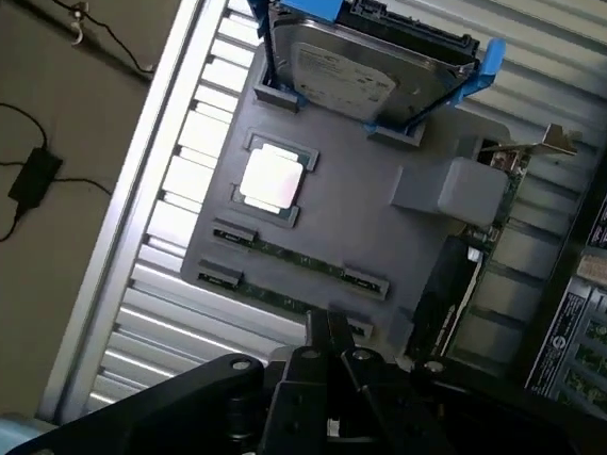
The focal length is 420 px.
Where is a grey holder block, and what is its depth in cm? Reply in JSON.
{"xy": [461, 189], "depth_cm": 20.1}
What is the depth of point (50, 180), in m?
1.214
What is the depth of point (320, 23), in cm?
19.1
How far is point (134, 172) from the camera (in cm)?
34.7
